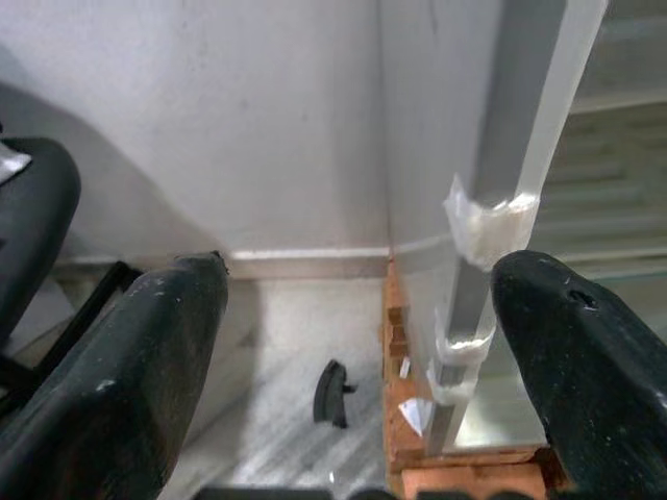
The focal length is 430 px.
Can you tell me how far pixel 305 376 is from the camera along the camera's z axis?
837mm

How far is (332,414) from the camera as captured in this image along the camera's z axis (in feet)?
2.565

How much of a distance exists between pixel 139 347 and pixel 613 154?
480 millimetres

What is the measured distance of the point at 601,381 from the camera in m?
0.064

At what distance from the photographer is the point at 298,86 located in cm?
63.3

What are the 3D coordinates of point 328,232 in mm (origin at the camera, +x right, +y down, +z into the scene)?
(-14, -33, 875)

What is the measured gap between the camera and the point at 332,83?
62.6 centimetres

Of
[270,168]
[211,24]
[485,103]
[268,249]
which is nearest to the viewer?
[485,103]

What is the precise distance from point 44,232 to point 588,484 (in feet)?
2.066

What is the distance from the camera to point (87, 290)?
100.7 cm

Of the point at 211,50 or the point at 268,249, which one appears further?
the point at 268,249

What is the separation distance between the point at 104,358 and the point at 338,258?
2.831ft

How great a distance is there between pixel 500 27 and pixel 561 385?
4.07 inches

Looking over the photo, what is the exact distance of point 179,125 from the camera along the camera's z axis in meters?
0.693

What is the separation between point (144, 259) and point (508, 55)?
38.50 inches

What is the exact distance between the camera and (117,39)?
59.3 centimetres

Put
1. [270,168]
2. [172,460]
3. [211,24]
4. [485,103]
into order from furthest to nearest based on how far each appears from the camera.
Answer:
[270,168] > [211,24] > [485,103] > [172,460]

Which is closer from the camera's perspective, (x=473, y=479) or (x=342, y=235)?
(x=473, y=479)

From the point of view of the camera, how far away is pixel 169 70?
0.623 metres

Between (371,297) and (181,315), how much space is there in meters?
0.865

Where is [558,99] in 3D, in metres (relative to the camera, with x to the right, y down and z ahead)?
(0.075, -0.050, 0.142)

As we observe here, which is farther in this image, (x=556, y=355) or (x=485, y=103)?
(x=485, y=103)

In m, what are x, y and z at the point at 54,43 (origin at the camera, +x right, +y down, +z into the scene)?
(-0.399, -0.292, 0.604)
